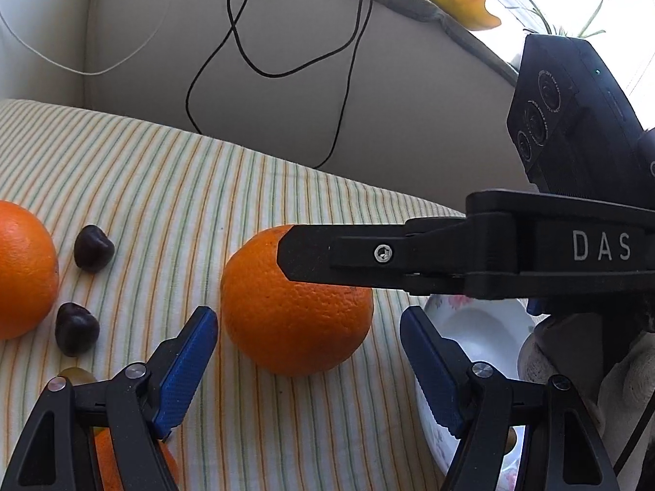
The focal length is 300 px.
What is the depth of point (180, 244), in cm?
16.4
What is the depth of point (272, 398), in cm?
13.2
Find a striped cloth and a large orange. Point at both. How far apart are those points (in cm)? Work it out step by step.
Striped cloth: pixel (327, 455), depth: about 12.1 cm
Large orange: pixel (291, 328), depth: about 11.0 cm
Gap across the image: about 7.9 cm
Depth gap = 12.1 - 11.0 = 1.1 cm
Total distance = sqrt(gap across the image^2 + depth gap^2) = sqrt(7.9^2 + 1.1^2) = 8.0 cm
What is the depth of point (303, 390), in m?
0.141
